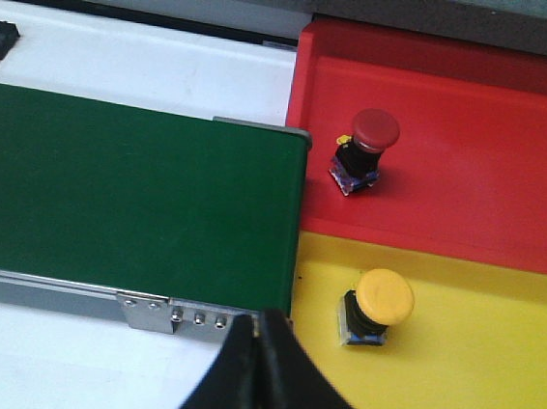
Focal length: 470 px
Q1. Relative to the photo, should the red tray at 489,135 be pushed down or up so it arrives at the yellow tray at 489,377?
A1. Down

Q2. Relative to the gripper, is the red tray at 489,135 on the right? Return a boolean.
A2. True

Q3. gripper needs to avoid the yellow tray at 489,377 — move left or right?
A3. Left

